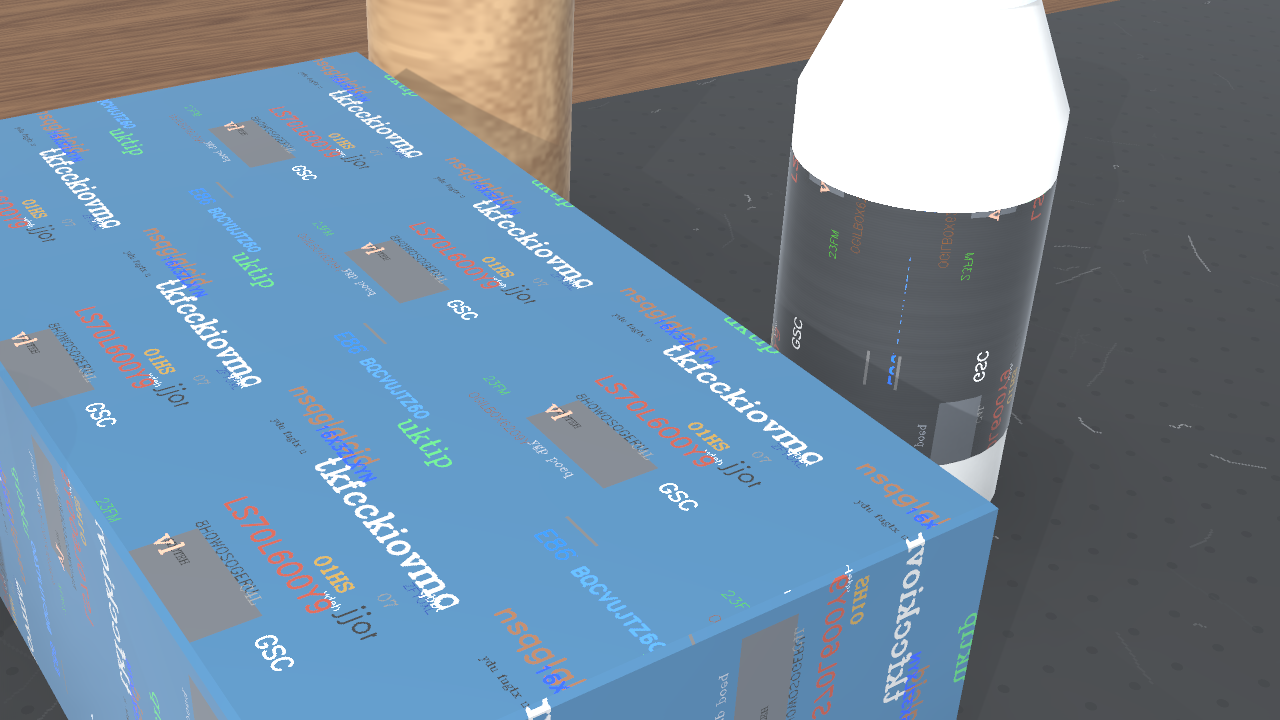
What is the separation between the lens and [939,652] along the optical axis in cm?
20.1

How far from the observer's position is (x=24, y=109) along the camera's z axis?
2.508m

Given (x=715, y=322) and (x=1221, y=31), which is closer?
(x=715, y=322)

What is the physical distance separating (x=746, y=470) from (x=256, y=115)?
127mm

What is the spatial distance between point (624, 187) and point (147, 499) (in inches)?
8.96

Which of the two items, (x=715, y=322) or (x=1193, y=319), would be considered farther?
(x=1193, y=319)

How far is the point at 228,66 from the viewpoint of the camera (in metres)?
2.693

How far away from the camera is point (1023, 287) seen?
26.8 cm

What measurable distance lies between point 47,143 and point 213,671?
13.4 centimetres

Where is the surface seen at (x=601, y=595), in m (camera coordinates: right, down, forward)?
(-0.004, 0.025, 0.176)

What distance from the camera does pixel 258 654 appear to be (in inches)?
6.52

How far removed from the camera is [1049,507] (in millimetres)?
295

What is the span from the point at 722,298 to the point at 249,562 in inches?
7.51

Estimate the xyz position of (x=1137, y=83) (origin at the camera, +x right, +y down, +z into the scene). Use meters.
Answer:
(0.145, -0.081, 0.475)

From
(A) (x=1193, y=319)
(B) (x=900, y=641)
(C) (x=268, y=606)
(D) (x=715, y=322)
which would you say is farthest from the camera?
(A) (x=1193, y=319)

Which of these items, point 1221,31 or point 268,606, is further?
point 1221,31

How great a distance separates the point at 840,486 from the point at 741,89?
278 millimetres

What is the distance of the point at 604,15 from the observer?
2.982 m

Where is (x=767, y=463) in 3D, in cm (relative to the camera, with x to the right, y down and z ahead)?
(1.6, 1.3, 19.8)

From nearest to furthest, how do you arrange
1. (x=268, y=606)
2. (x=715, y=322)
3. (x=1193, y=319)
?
(x=268, y=606) < (x=715, y=322) < (x=1193, y=319)

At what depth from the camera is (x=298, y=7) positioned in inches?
115.93

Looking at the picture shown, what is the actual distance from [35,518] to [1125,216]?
0.907 ft

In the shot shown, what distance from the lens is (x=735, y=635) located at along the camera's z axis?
0.175 m
